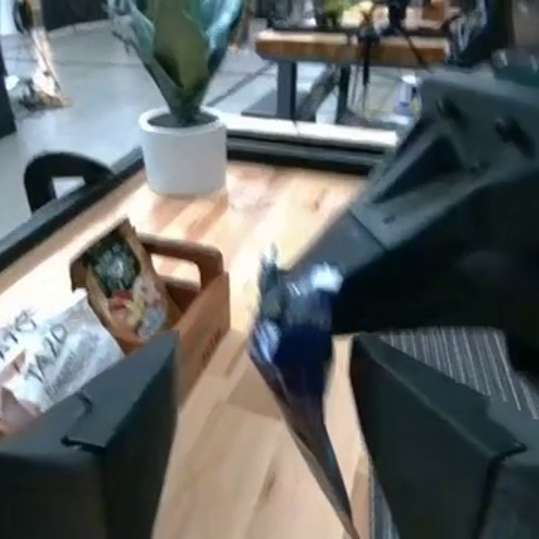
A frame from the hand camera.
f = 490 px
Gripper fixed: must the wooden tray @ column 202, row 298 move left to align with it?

Nope

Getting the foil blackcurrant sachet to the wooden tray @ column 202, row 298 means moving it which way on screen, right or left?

left

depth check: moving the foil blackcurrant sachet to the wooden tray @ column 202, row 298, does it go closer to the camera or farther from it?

farther

